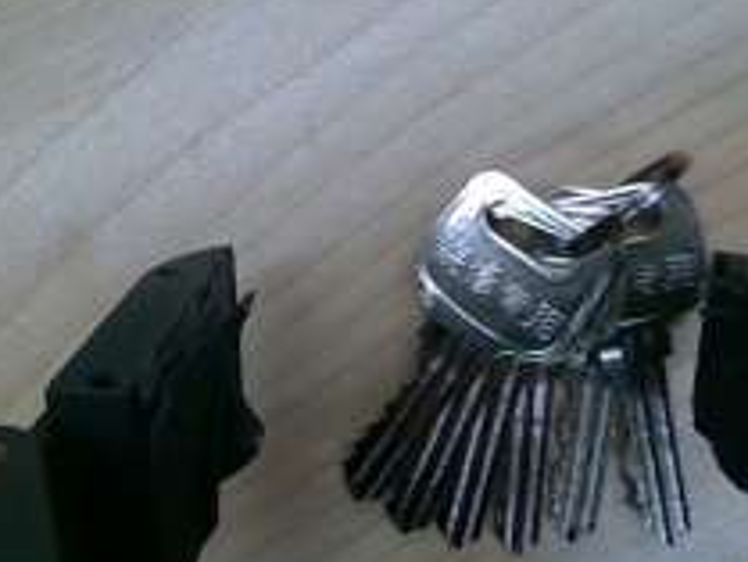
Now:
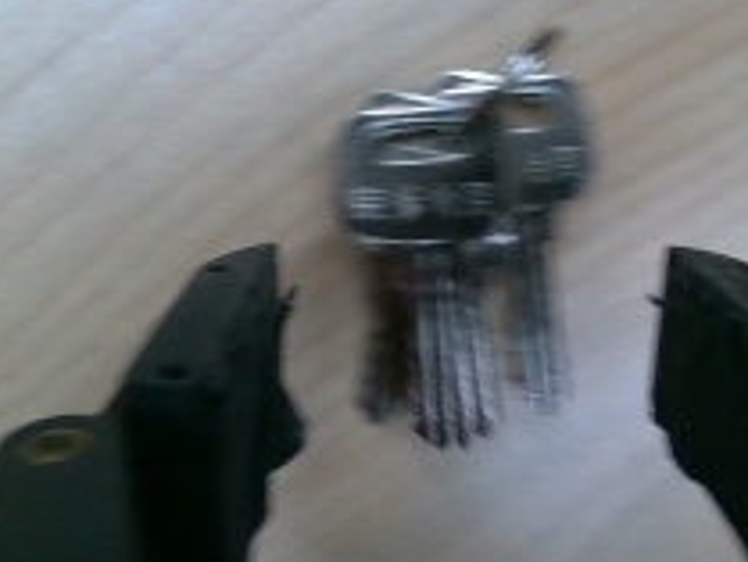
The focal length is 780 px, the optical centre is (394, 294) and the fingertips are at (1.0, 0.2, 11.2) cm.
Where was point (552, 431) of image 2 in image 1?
[676, 560]
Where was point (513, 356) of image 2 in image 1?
[630, 479]
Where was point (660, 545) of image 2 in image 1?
out of view
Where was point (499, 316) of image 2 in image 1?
[616, 437]
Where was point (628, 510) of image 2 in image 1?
out of view
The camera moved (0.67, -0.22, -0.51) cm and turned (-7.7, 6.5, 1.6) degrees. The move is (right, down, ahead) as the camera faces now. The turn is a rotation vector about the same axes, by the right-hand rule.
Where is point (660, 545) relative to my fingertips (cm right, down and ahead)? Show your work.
Match in image 1: out of view, so can't triangulate
Estimated depth ≈ 13.4 cm
Right of the camera = (x - centre x) * depth / focal length = (660 - 394) * 13.4 / 780 = 4.6 cm
Down from the camera = (y - centre y) * depth / focal length = (545 - 294) * 13.4 / 780 = 4.3 cm
Offset = (right, down, depth) - fingertips = (4.6, 4.3, 13.4) - (1.0, 0.2, 11.2) = (3.6, 4.1, 2.2) cm
Would closing now pinch that exact spot? no
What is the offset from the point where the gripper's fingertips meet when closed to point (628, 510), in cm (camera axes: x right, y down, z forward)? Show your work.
Match in image 1: out of view, so can't triangulate
Estimated depth ≈ 13.2 cm
Right of the camera = (x - centre x) * depth / focal length = (628 - 394) * 13.2 / 780 = 4.0 cm
Down from the camera = (y - centre y) * depth / focal length = (510 - 294) * 13.2 / 780 = 3.7 cm
Offset = (right, down, depth) - fingertips = (4.0, 3.7, 13.2) - (1.0, 0.2, 11.2) = (3.0, 3.5, 2.0) cm
Would closing now pinch that exact spot? no
